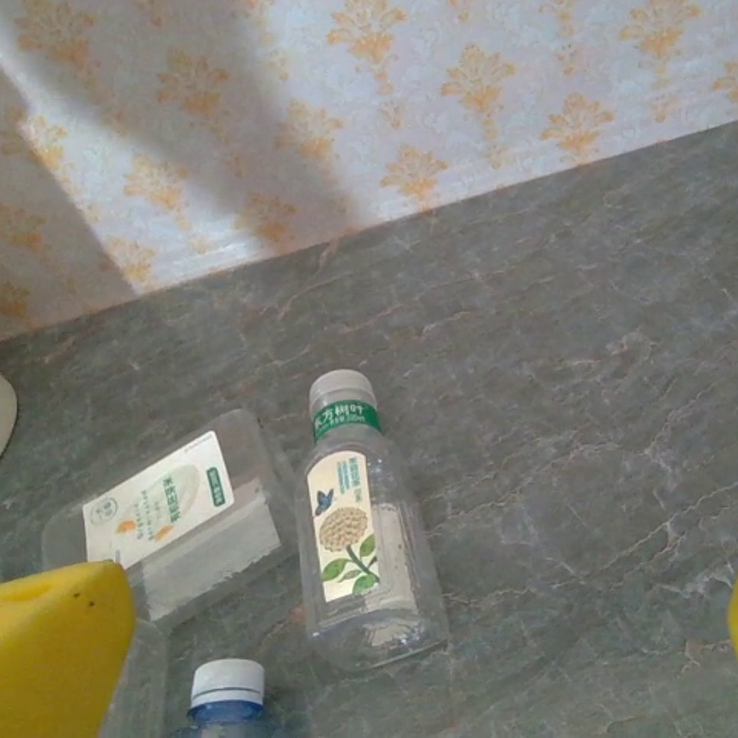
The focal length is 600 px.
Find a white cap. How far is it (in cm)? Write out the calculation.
Position in the image: (226, 680)
Edge pixels: (193, 684), (264, 680)
Apparent size = sqrt((264 - 193)**2 + (684 - 680)**2) = 71 px
Physical size ~ 3.1 cm
Distance from the camera = focal length * physical size / apparent size = 600 * 3.1 / 71 = 26.2 cm
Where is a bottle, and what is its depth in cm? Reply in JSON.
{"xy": [372, 600], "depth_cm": 25.8}
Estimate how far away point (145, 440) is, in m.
0.448
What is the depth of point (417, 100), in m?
0.481
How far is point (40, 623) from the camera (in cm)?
7.3
